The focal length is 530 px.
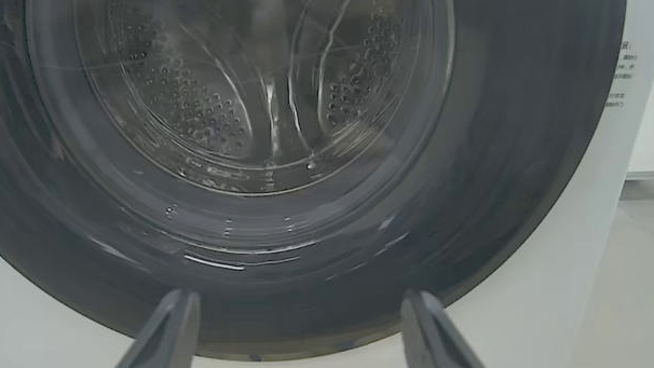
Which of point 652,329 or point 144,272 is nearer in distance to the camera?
point 144,272

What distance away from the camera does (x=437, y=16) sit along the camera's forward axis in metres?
0.38

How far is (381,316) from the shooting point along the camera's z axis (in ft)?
1.39

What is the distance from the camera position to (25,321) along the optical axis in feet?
1.53

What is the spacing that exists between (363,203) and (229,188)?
0.12m

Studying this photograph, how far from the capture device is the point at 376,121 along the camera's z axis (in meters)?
0.44

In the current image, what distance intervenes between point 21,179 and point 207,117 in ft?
0.50

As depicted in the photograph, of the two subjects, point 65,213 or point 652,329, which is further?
point 652,329

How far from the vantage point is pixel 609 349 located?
0.78 m

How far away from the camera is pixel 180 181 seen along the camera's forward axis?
46.1 centimetres

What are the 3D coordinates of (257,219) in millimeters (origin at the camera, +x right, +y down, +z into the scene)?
(-61, 32, 462)

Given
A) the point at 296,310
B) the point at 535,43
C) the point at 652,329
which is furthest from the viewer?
the point at 652,329

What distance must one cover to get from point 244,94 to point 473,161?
0.19 meters

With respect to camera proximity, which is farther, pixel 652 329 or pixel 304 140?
pixel 652 329

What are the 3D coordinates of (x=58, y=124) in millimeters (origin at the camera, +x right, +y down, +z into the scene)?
(-205, -45, 399)

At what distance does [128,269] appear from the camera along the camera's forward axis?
416mm

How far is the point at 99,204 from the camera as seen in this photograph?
0.41 m

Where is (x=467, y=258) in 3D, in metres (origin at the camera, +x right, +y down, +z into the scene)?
(0.105, 0.057, 0.403)

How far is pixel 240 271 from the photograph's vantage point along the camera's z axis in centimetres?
42.7

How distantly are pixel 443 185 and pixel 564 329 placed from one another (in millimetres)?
212

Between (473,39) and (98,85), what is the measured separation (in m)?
0.28

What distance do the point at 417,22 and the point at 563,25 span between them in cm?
9.8

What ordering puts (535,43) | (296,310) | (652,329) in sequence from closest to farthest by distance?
(535,43) → (296,310) → (652,329)
